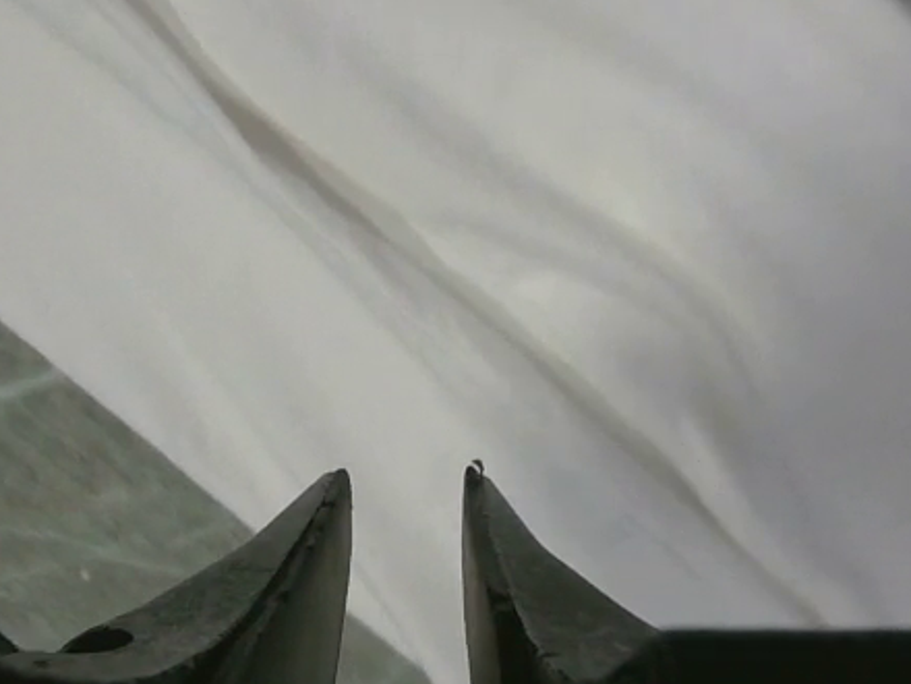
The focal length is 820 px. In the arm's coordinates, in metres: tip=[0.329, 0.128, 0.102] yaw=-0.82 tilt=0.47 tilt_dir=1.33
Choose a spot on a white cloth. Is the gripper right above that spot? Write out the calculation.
White cloth: pixel (603, 197)
Where the gripper would land: (506, 307)
Error right in the picture ≈ 0.024 m
Error up in the picture ≈ 0.032 m
Picture right, in the arm's axes = (cos(yaw), sin(yaw)) = (cos(-0.82), sin(-0.82)) = (0.682, -0.731)
Picture up, in the arm's axes = (-sin(yaw), cos(yaw)) = (0.731, 0.682)
Move = error right * picture right + error up * picture up = 0.024 * (0.682, -0.731) + 0.032 * (0.731, 0.682) = (0.040, 0.004) m
New position = tip + move = (0.329, 0.128) + (0.040, 0.004) = (0.369, 0.132) m
Distance to move = sqrt(0.040^2 + 0.004^2) = 0.040 m
Lined up (within 0.02 m)? 0.040 >= 0.02, so no
